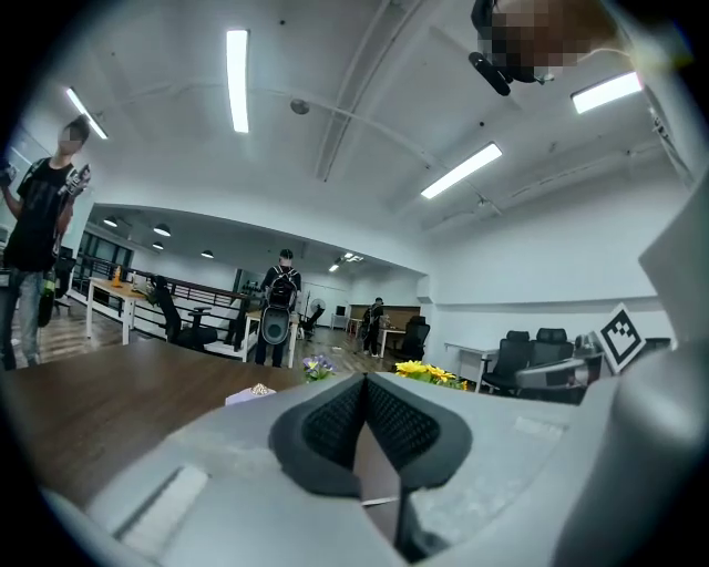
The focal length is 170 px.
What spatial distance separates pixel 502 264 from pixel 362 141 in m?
2.863

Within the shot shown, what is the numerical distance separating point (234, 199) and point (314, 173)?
1.501 m

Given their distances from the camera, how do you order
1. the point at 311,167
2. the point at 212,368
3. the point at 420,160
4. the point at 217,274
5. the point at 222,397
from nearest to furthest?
the point at 222,397 < the point at 212,368 < the point at 420,160 < the point at 311,167 < the point at 217,274

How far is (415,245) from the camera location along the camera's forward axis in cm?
343.7

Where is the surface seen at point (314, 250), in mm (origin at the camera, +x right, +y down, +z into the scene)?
(-1337, -1101, 4852)

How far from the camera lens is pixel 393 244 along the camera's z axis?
127.41 inches

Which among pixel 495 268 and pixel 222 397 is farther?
pixel 495 268

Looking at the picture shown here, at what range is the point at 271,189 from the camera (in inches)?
96.50

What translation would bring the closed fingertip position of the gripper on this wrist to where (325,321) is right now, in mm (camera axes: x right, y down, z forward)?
(-987, 959, 4665)

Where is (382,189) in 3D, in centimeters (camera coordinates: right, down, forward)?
(46.9, -189.6, 294.6)

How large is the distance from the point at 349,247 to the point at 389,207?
52.89 inches

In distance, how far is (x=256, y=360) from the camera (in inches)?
70.29

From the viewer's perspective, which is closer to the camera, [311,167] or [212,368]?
[212,368]

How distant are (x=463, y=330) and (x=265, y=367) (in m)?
3.190

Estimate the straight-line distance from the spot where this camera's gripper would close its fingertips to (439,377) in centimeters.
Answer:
42.0

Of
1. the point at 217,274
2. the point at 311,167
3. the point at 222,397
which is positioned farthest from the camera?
the point at 217,274

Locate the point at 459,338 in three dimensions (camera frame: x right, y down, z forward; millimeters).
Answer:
(1884, 957, 2778)

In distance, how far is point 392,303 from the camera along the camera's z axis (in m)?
4.668

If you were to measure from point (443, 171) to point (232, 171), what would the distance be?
352.2cm

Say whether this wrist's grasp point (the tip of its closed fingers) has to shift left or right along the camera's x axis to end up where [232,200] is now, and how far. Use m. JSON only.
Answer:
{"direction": "left", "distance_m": 2.105}

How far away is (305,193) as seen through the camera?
2675 mm

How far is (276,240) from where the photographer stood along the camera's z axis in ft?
14.916

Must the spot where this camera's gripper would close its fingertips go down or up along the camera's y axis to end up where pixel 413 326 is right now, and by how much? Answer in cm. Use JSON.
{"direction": "down", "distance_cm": 65.3}

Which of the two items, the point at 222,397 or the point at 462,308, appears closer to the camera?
the point at 222,397

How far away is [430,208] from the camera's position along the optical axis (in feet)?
9.925

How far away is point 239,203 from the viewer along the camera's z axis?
2242 millimetres

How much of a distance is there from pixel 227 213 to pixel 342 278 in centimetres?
345.4
